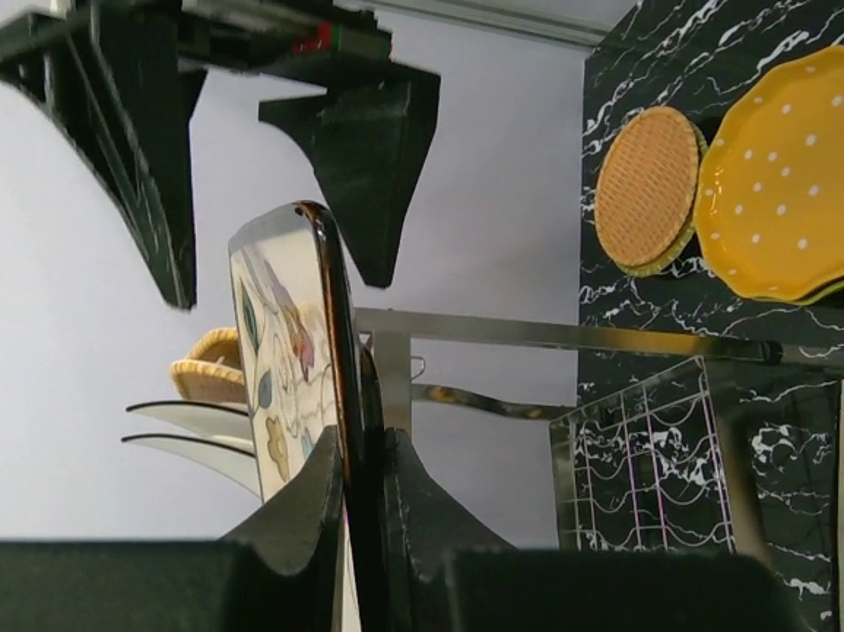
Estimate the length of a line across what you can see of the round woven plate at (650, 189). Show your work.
Physical size ~ 18.9 cm
Opposite edges: (634, 275), (657, 107)
Size in pixels = sqrt((657 - 634)**2 + (275 - 107)**2) = 170 px
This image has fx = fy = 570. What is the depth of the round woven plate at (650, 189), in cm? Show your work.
Depth = focal length * physical size / size in pixels = 570 * 18.9 / 170 = 63.4 cm
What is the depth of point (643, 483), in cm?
66.5
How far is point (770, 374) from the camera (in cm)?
51.0
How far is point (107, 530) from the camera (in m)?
0.69
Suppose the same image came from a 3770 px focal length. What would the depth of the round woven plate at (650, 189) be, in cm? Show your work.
Depth = focal length * physical size / size in pixels = 3770 * 18.9 / 170 = 419.1 cm
